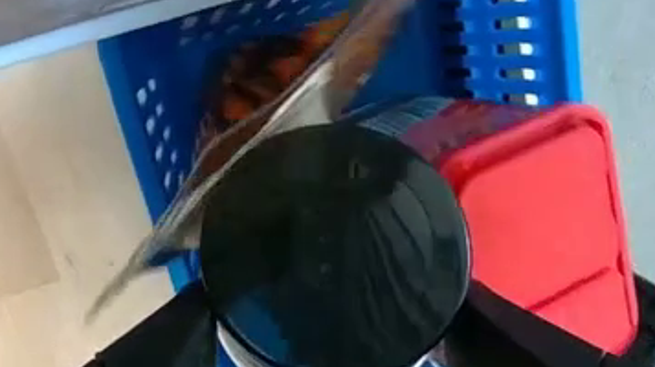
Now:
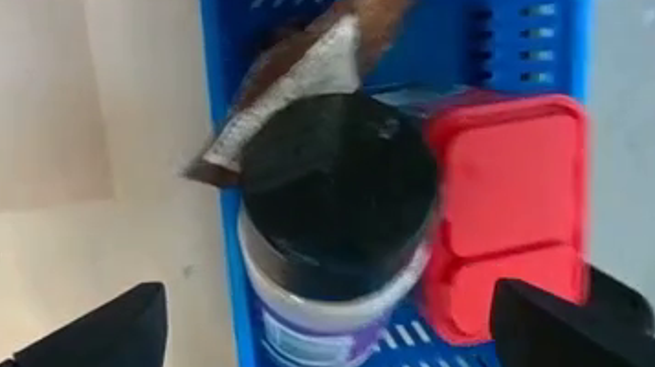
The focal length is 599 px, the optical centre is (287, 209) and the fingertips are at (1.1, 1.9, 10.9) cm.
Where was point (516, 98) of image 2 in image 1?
[524, 118]
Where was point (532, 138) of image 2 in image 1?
[556, 162]
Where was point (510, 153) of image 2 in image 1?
[535, 185]
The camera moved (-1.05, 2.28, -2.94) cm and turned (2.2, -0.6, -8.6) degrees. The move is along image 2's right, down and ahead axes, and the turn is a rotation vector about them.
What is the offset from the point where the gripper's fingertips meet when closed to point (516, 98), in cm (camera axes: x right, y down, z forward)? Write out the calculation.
In image 1: (524, 118)
Lens distortion: small
Without the rotation = (524, 118) rotated by (-2.2, 0.6, 8.6) degrees = (540, 178)
Parallax in y = 178 − 98 = 80 px
Pixels from centre = 178 − 209 = -31 px
Depth = (focal length × move down − pixels from centre × move ahead) / parallax = (599 × 2.28 − (-31) × (-2.94)) / 80 = (1365.72 − 91.14) / 80 = 1274.58 / 80 = 15.9 cm
Right of the camera = (x − centre x) × depth / focal length = (516 − 287) × 15.9 / 599 = 6.1 cm
Down from the camera = (y − centre y) × depth / focal length = (98 − 209) × 15.9 / 599 = -2.9 cm
From the fingertips = (right, down, depth) − fingertips = (6.1, -2.9, 15.9) − (1.1, 1.9, 10.9) = (5.0, -4.8, 5.0) cm
Between the fingers? no
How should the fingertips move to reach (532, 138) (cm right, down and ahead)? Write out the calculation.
In image 1: (556, 162)
Lens distortion: small
Without the rotation = (556, 162) rotated by (-2.2, 0.6, 8.6) degrees = (566, 226)
Parallax in y = 226 − 138 = 88 px
Pixels from centre = 226 − 209 = 17 px
Depth = (focal length × move down − pixels from centre × move ahead) / parallax = (599 × 2.28 − 17 × (-2.94)) / 88 = (1365.72 − (-49.98)) / 88 = 1415.7 / 88 = 16.1 cm
Right of the camera = (x − centre x) × depth / focal length = (532 − 287) × 16.1 / 599 = 6.6 cm
Down from the camera = (y − centre y) × depth / focal length = (138 − 209) × 16.1 / 599 = -1.9 cm
From the fingertips = (right, down, depth) − fingertips = (6.6, -1.9, 16.1) − (1.1, 1.9, 10.9) = (5.5, -3.8, 5.2) cm
Between the fingers? no
